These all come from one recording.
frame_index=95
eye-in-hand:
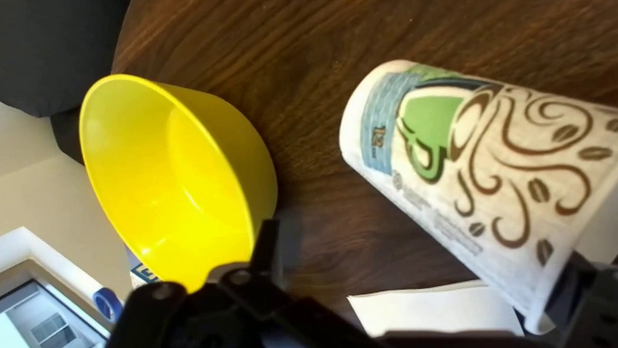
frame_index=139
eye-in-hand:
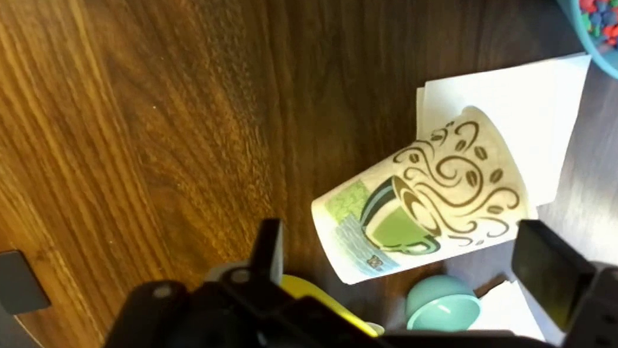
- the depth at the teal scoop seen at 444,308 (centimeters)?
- around 35.5 cm
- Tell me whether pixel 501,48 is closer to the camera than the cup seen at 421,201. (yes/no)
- no
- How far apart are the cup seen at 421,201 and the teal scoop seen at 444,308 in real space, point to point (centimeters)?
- around 18.7 cm
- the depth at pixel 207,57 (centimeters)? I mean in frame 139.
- around 23.7 cm
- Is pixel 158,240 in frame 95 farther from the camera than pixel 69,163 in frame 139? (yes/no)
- yes
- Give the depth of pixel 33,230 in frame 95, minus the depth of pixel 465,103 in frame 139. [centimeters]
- 105.9 cm
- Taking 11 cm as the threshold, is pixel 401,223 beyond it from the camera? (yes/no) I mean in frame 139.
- yes
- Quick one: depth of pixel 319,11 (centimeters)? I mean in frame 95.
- around 25.7 cm
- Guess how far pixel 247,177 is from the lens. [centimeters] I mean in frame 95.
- around 27.3 cm
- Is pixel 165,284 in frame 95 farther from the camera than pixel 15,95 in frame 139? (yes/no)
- no
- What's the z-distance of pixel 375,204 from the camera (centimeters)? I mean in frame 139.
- around 22.0 cm
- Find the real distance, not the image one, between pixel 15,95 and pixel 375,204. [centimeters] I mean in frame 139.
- around 19.3 cm
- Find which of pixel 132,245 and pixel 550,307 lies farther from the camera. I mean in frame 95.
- pixel 132,245
